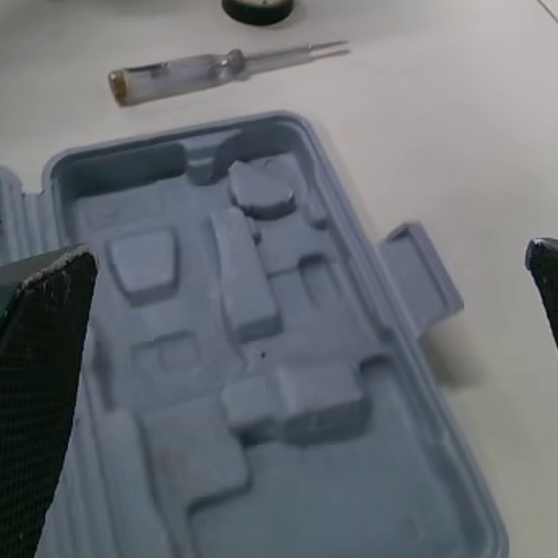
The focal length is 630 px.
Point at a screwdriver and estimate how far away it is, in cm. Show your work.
Location: (194, 73)
Endpoints: (112, 90), (346, 43)
Apparent span = √((346 - 112)² + (90 - 43)²) = 239 px
True span ≈ 12.9 cm
Distance from the camera = focal length · true span / apparent span = 630 · 12.9 / 239 = 34.0 cm
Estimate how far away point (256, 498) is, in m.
0.204
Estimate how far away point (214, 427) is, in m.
0.214
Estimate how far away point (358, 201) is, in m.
0.281
